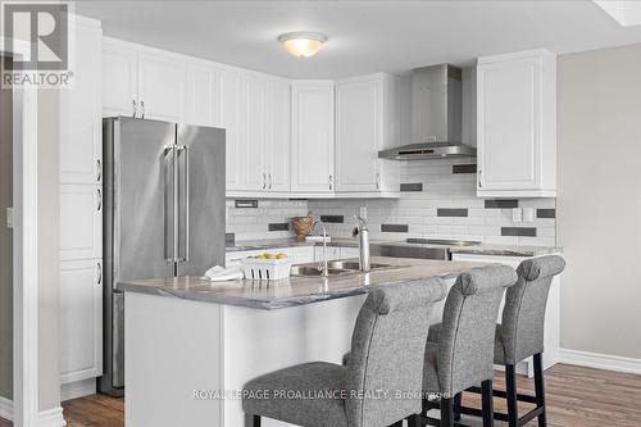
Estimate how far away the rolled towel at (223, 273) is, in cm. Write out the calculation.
Opposite edges: (204, 274), (243, 274)
Actual size ≈ 17.1 cm
Size in the image = 243 - 204 = 39 px
Focal length ≈ 650 px
Depth = focal length * actual size / size in the image = 650 * 17.1 / 39 = 285.0 cm
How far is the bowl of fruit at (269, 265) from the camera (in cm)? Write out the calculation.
Opposite edges: (241, 266), (291, 266)
Actual size ≈ 22.3 cm
Size in the image = 291 - 241 = 50 px
Depth = focal length * actual size / size in the image = 650 * 22.3 / 50 = 289.9 cm
